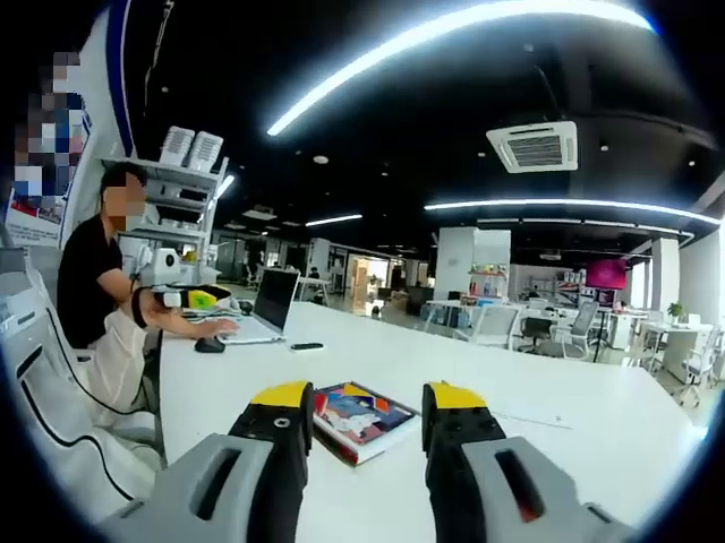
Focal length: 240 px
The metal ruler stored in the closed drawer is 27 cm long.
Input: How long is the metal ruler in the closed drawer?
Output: The metal ruler is 27 cm long.
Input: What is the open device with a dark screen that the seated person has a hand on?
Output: A laptop
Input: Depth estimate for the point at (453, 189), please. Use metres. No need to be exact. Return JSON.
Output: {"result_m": 3.6}
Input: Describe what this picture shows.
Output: A gripper with yellow-tipped jaws is over a white table holding a flat box with a colourful cover, while a person in a black top works at a computer in a large office.
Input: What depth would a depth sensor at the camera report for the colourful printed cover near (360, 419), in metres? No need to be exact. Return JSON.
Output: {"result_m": 0.4}
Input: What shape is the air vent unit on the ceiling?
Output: Roughly square
